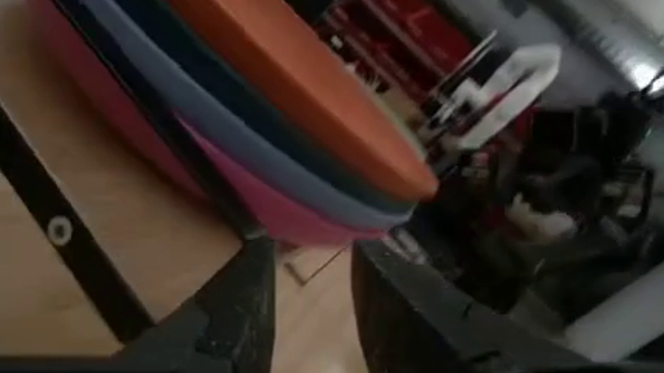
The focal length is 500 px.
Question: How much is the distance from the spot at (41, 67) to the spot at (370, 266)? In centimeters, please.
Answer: 12.0 centimeters

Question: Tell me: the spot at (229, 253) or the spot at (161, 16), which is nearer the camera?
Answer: The spot at (161, 16)

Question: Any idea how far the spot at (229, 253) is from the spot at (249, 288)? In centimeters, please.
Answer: 7.9 centimeters

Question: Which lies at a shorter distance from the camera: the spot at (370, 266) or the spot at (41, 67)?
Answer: The spot at (370, 266)

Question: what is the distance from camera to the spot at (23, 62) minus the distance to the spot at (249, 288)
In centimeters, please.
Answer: 6.0 centimeters

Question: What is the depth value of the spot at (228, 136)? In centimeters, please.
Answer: 13.5 centimeters

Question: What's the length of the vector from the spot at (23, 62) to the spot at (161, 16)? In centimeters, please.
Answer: 4.8 centimeters

